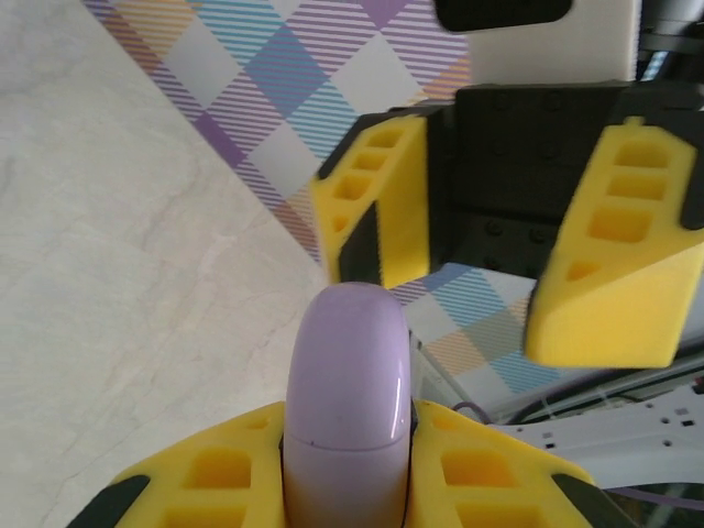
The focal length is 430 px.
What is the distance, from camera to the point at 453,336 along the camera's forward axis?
0.746m

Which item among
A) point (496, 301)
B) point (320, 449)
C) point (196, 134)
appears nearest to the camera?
point (320, 449)

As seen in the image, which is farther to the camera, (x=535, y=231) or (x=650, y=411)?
(x=650, y=411)

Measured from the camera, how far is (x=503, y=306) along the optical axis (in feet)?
2.276

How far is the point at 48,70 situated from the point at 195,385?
0.354 metres

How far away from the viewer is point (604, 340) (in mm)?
87

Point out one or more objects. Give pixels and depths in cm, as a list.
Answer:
- lilac case [350, 397]: 6.1 cm

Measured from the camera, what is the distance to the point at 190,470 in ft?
0.208

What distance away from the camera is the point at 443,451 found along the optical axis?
0.219ft

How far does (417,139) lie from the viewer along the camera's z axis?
13.0cm

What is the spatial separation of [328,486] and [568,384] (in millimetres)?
800

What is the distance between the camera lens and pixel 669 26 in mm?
166

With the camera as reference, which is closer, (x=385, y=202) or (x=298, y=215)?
(x=385, y=202)

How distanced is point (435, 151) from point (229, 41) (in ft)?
1.796

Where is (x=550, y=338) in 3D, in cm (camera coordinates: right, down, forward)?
(4.0, 1.4, 8.4)

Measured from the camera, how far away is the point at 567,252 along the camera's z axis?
88mm

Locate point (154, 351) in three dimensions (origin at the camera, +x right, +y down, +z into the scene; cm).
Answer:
(-16.8, 7.6, 37.9)

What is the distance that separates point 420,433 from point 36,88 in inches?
20.00
